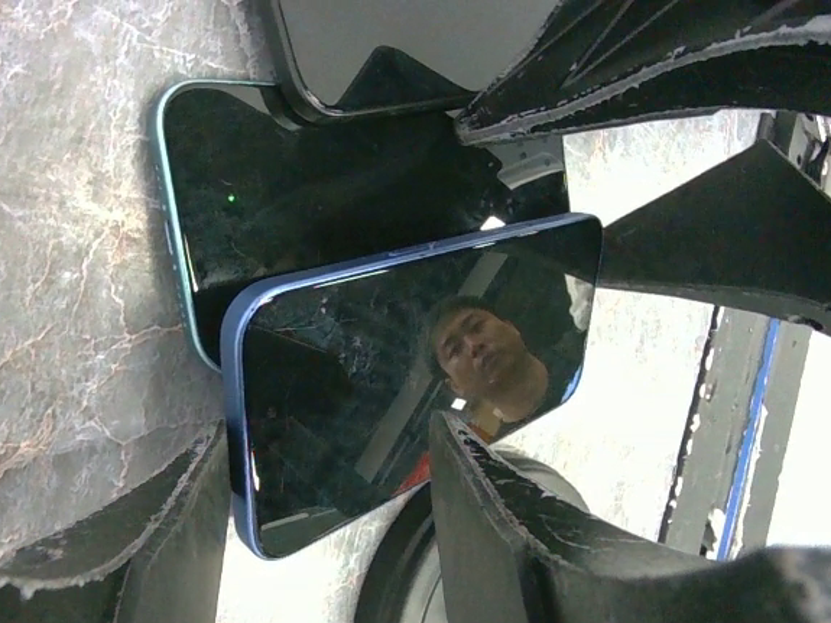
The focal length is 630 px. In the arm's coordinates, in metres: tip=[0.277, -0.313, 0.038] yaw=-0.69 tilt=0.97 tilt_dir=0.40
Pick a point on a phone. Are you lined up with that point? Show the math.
Phone: pixel (375, 340)
Going straight down, the gripper lands at: (335, 424)
Error right in the picture ≈ 0.010 m
Error up in the picture ≈ 0.020 m
Picture right, in the arm's axes = (cos(yaw), sin(yaw)) = (cos(-0.69), sin(-0.69)) = (0.771, -0.637)
Picture up, in the arm's axes = (-sin(yaw), cos(yaw)) = (0.637, 0.771)
Move = error right * picture right + error up * picture up = 0.010 * (0.771, -0.637) + 0.020 * (0.637, 0.771) = (0.020, 0.009) m
Target = tip + move = (0.277, -0.313) + (0.020, 0.009) = (0.297, -0.304) m
Length of the move = sqrt(0.020^2 + 0.009^2) = 0.022 m
Lined up (within 0.02 m)? 0.022 >= 0.02, so no
